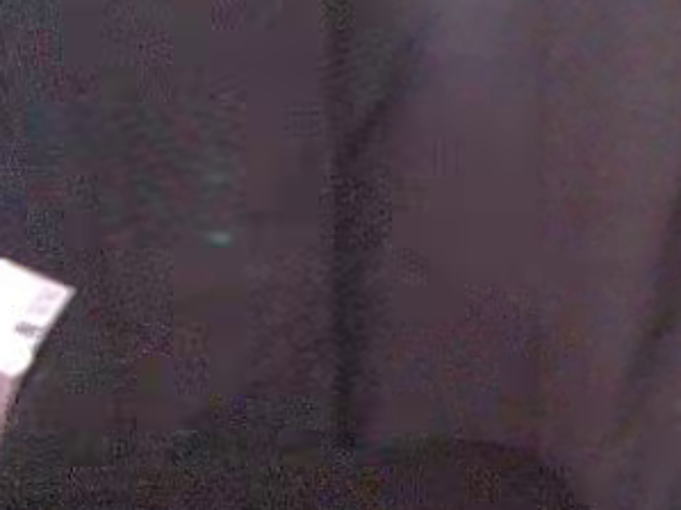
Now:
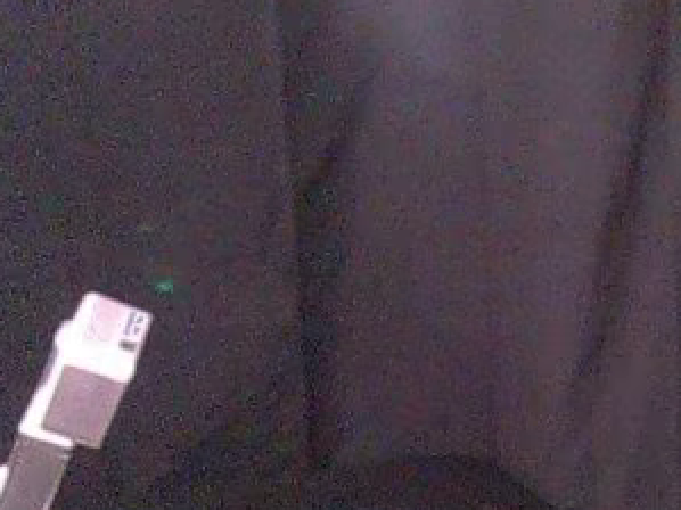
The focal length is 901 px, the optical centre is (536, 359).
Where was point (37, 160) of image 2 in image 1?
[63, 100]
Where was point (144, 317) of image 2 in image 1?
[61, 293]
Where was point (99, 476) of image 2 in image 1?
[117, 438]
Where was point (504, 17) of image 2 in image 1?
out of view
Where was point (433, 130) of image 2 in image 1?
[491, 90]
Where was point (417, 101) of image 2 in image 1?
[475, 56]
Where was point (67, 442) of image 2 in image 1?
out of view
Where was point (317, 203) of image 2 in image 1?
[360, 163]
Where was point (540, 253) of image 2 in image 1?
[601, 232]
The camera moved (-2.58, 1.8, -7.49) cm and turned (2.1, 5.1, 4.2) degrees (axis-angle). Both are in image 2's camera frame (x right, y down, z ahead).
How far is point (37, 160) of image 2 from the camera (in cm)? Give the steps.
Same point in image 1: (63, 100)
Lens distortion: small
Without the rotation = (63, 100) rotated by (-2.1, -5.1, -4.2) degrees = (-57, 162)
Parallax in x = -57 - 37 = -94 px
Pixels from centre = -57 - 536 = -593 px
Depth = (focal length × move right - pixels from centre × move ahead) / parallax = (901 × (-2.58) - (-593) × (-7.49)) / (-94) = (-2324.58 - 4441.57) / (-94) = -6766.15 / (-94) = 72.0 cm
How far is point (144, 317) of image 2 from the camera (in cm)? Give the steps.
Same point in image 1: (61, 293)
Lens distortion: small
Without the rotation = (61, 293) rotated by (-2.1, -5.1, -4.2) degrees = (-49, 363)
Parallax in x = -49 - 144 = -193 px
Pixels from centre = -49 - 536 = -585 px
Depth = (focal length × move right - pixels from centre × move ahead) / parallax = (901 × (-2.58) - (-585) × (-7.49)) / (-193) = (-2324.58 - 4381.65) / (-193) = -6706.23 / (-193) = 34.7 cm
